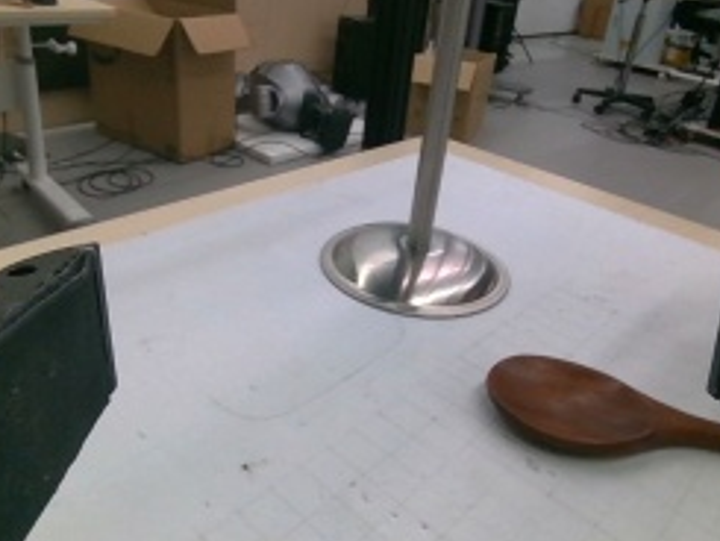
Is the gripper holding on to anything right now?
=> No, nothing
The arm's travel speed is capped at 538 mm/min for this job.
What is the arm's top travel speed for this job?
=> 538 mm/min
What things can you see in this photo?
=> A wooden spoon and a shiny metal bowl-shaped piece with an upright rod are on a white-covered table, with cardboard boxes, cables and a wheeled chair base behind.
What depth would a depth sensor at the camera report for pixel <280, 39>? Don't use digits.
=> three hundred nineteen centimetres
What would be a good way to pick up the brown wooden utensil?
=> Grip it by its handle
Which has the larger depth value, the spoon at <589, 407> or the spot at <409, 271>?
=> the spot at <409, 271>
